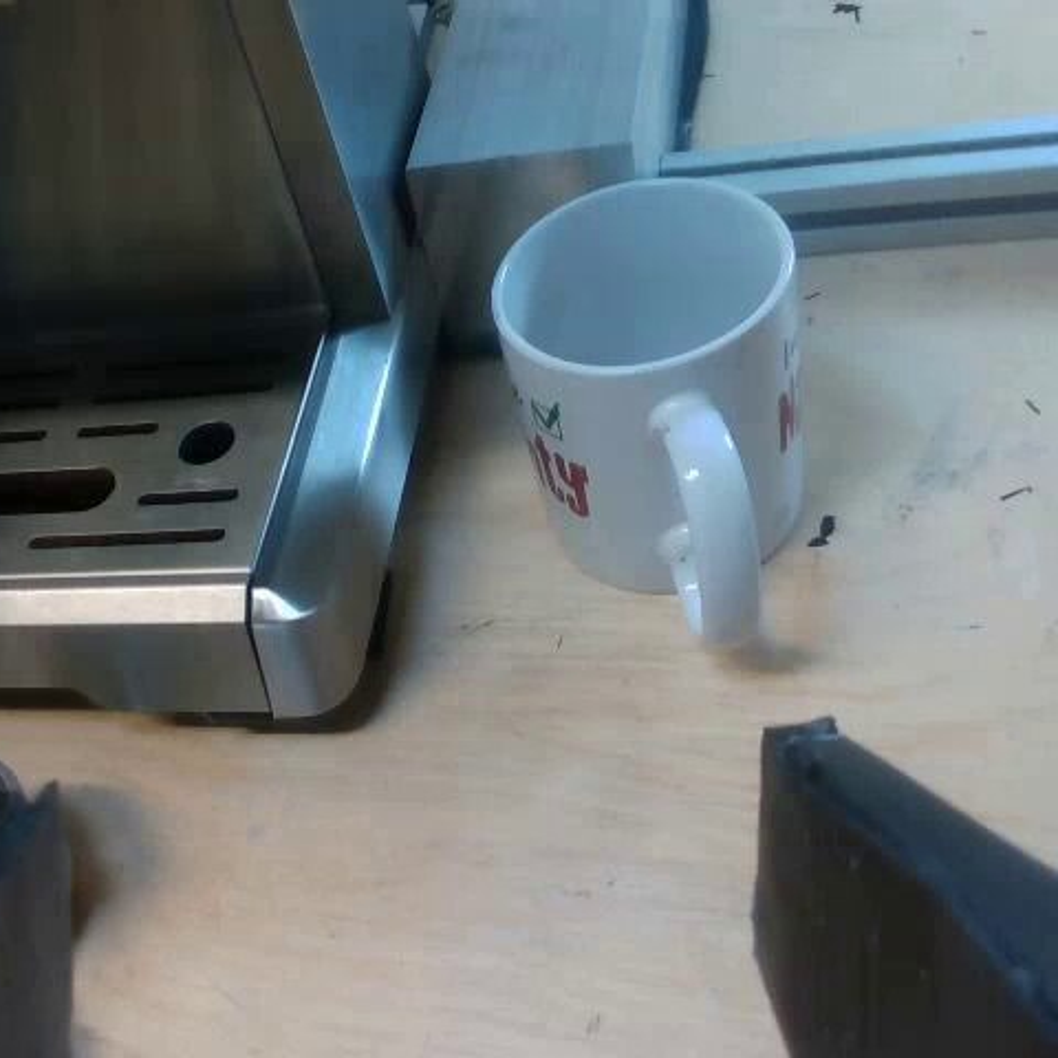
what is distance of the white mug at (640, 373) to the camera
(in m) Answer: 0.343 m
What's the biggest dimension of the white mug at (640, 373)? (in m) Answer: 0.120 m
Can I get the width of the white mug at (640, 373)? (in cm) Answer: 7.6 cm
